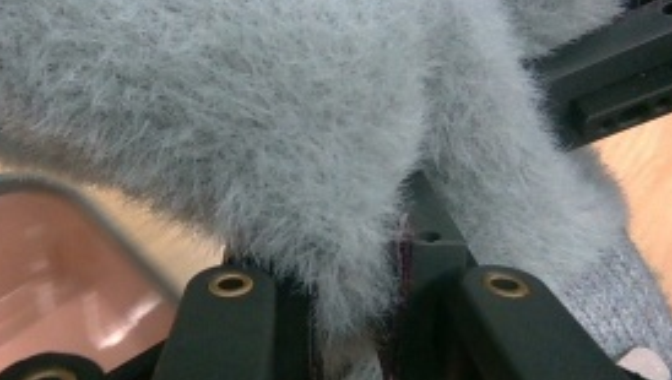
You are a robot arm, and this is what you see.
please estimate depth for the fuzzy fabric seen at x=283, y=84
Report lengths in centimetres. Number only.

7.8

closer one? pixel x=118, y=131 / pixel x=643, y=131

pixel x=118, y=131

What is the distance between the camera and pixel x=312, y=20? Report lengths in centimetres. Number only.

7.9

